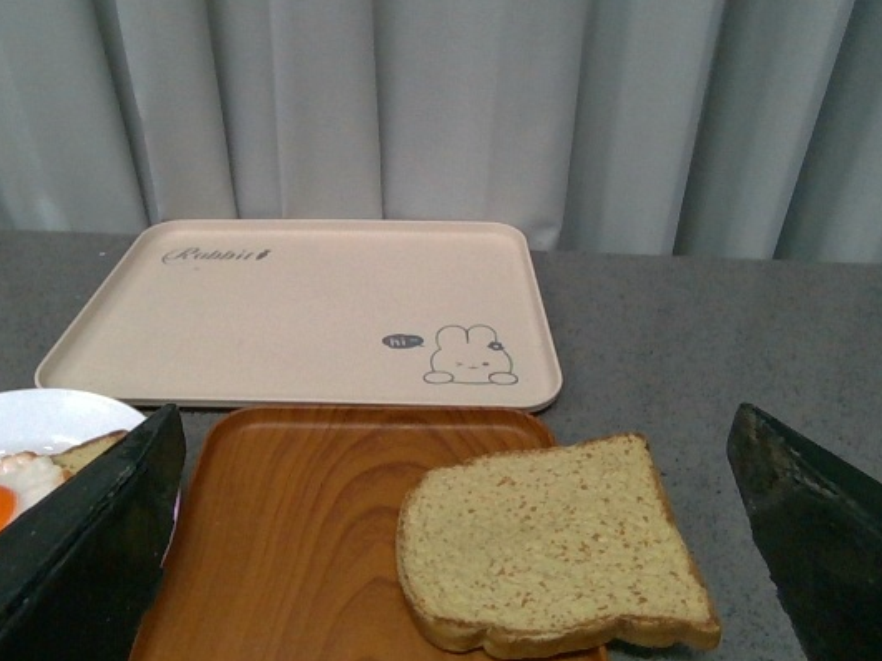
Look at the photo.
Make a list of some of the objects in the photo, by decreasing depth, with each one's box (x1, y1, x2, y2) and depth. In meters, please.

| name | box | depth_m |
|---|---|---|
| beige rabbit tray | [35, 221, 561, 410] | 0.554 |
| bread slice | [397, 433, 721, 659] | 0.326 |

